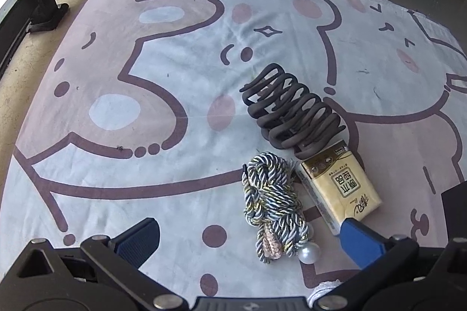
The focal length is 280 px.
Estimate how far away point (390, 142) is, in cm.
30.0
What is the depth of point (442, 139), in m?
0.315
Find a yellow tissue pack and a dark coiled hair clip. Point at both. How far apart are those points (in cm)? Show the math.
Yellow tissue pack: pixel (340, 188), depth ≈ 23.9 cm
Dark coiled hair clip: pixel (292, 107), depth ≈ 25.5 cm
Gap in the image plane ≈ 8.5 cm
Depth gap = 25.5 − 23.9 = 1.6 cm
Straight-line distance = √(gap in the image plane² + depth gap²) = √(8.5² + 1.6²) = 8.6 cm
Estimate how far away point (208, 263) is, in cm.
22.9
